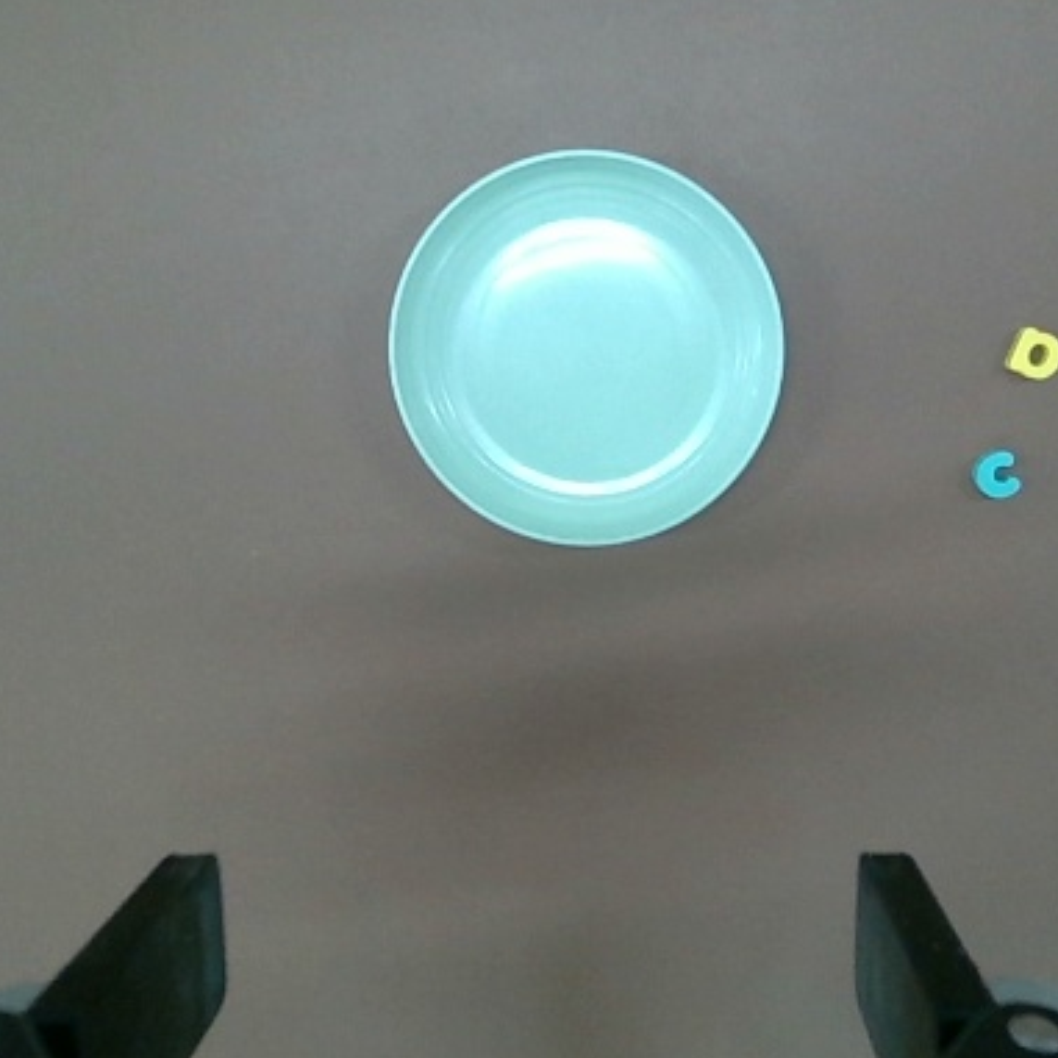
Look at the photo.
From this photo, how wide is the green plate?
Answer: about 19.7 centimetres
